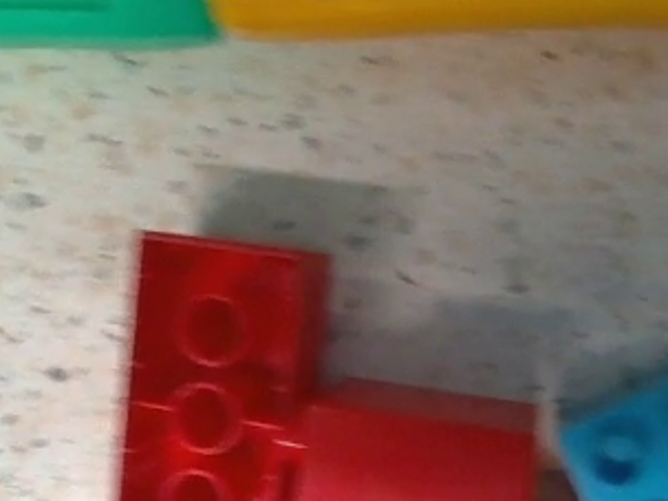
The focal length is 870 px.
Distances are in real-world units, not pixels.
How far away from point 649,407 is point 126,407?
3.62 inches

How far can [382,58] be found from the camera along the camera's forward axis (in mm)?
169

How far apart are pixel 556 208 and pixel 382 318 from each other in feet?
0.128

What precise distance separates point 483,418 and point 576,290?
0.114 feet

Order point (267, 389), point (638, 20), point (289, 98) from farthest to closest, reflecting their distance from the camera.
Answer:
point (289, 98)
point (267, 389)
point (638, 20)

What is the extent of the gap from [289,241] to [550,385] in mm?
58

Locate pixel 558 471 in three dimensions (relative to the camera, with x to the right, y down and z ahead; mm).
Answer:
(43, 42, 158)

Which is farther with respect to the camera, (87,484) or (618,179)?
(87,484)

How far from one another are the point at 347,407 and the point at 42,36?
79 millimetres

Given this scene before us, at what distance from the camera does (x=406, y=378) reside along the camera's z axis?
0.549ft

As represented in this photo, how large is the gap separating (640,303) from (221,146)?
8.6cm

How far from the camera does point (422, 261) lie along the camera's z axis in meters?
0.167

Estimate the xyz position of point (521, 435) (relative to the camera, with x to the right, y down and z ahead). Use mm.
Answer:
(29, 29, 132)

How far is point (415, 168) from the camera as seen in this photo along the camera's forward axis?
6.59 inches

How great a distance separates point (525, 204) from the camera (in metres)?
0.162

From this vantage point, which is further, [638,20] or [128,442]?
[128,442]

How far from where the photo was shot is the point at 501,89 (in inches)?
6.46

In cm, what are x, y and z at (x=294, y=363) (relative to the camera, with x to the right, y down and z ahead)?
(-0.7, 2.0, 15.1)

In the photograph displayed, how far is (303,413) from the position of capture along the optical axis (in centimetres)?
14.4

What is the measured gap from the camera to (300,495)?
0.140 metres

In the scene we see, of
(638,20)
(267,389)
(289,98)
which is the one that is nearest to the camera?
(638,20)

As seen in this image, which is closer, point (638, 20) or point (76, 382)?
point (638, 20)

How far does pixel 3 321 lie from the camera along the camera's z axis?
18.8 cm
